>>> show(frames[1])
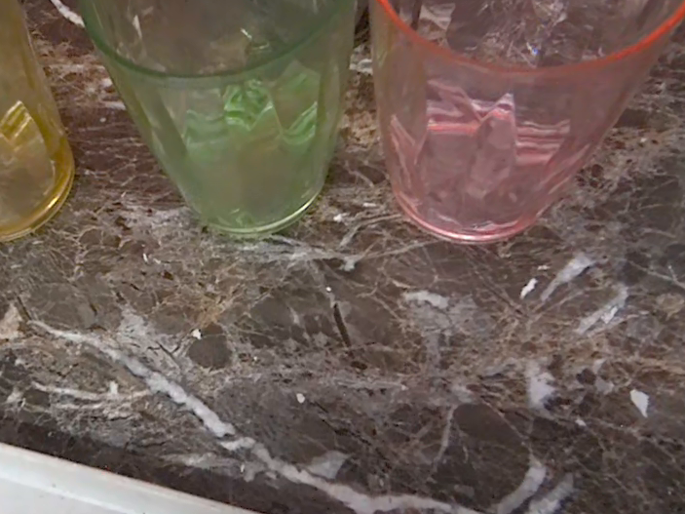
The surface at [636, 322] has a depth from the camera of 246 mm.
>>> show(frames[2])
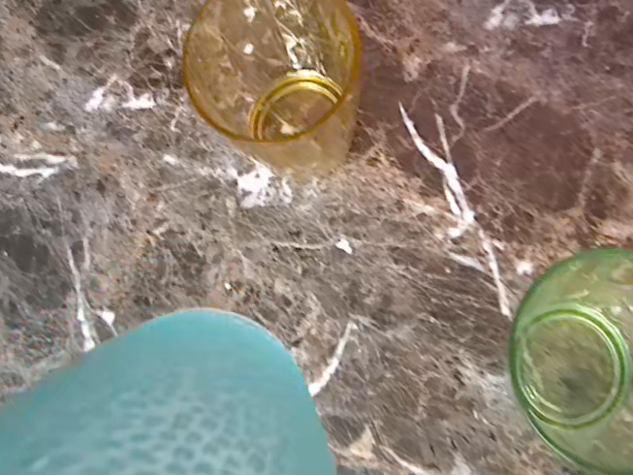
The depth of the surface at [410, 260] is 365 mm.
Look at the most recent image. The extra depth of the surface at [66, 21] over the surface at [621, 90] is 65 mm.
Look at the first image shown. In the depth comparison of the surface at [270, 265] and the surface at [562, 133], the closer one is the surface at [562, 133].
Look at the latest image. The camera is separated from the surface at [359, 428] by 351 mm.
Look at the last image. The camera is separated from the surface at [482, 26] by 387 mm.
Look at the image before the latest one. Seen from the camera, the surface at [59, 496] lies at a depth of 209 mm.
